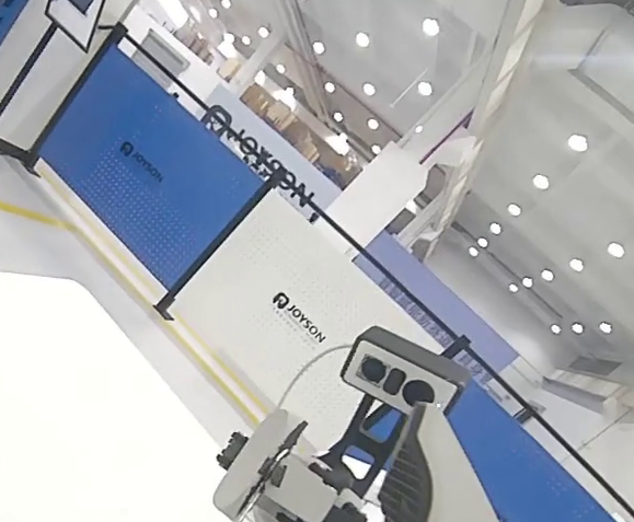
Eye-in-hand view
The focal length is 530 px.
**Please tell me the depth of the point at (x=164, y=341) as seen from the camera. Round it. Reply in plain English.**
I'd estimate 3.1 metres.

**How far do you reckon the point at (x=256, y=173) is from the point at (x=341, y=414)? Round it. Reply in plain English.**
About 1.5 metres.

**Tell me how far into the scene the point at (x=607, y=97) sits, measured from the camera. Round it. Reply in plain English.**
It's 5.3 metres away.

